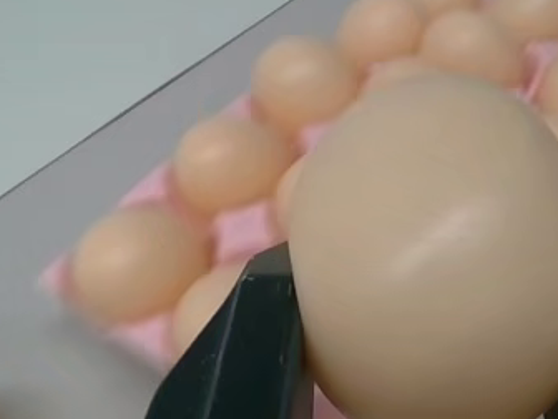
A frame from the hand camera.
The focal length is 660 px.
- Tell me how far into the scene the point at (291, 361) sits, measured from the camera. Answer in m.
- It's about 0.070 m away.
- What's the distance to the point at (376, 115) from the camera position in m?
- Estimated at 0.081 m.
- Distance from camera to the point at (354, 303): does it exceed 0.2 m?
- no
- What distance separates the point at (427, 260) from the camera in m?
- Roughly 0.068 m.
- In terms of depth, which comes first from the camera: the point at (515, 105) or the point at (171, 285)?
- The point at (515, 105) is nearer.
